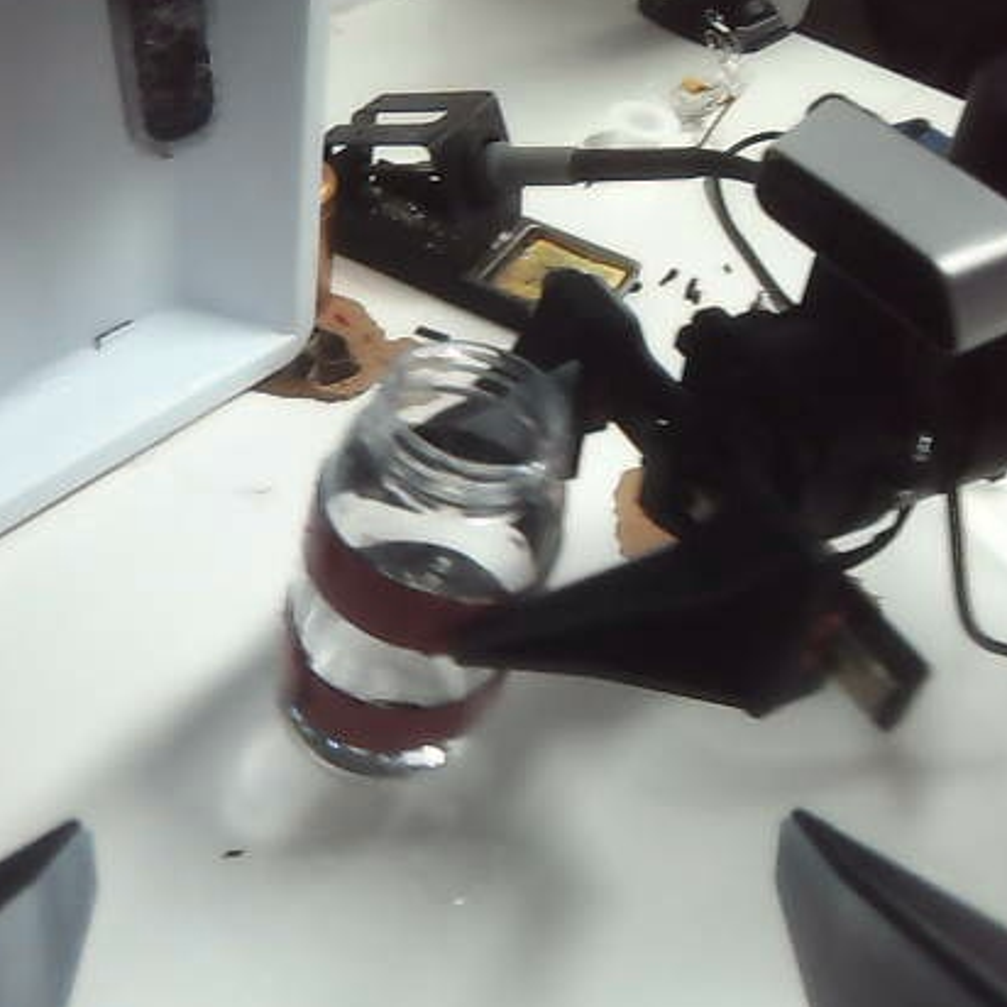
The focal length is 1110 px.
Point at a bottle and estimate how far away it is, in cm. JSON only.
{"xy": [433, 524], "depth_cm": 23.2}
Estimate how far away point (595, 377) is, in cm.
29.2
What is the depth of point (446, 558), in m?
0.235
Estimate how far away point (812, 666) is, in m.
0.250
